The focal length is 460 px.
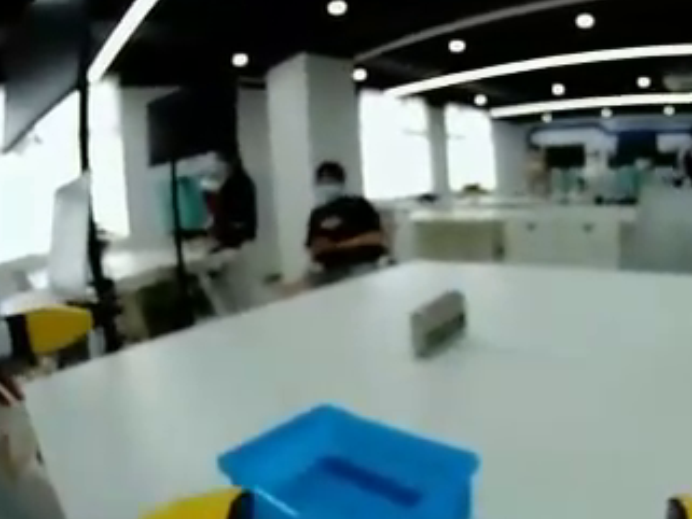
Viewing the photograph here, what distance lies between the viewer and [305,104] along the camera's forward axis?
3.939 metres

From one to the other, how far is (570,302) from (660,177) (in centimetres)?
464.1

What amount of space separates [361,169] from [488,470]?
4249 mm

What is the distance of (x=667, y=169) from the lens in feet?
13.412

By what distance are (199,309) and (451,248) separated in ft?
6.033

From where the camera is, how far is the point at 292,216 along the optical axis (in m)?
4.318

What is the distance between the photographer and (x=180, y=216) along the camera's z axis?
1.919 m

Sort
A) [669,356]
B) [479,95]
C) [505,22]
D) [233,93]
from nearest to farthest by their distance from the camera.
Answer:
[669,356] → [233,93] → [505,22] → [479,95]

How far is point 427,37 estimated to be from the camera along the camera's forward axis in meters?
3.996

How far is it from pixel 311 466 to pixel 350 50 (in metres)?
4.417

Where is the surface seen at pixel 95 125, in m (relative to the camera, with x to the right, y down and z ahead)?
(-2.367, -1.203, 3.641)

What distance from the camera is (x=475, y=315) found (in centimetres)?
79.8

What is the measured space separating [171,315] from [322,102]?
2.371 meters

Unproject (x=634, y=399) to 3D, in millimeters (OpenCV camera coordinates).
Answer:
(301, 152, 398)

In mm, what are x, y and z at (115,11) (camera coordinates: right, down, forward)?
(-1943, -1906, 2901)

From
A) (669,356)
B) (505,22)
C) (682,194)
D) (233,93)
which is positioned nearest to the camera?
(669,356)

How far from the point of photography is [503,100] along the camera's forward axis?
5269mm

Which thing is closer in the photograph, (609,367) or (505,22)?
(609,367)

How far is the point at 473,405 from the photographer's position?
46.3cm

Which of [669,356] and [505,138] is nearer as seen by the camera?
[669,356]

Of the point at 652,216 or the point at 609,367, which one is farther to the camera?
the point at 652,216

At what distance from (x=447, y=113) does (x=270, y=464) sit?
566.1 centimetres

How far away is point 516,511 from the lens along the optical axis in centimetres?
28.4
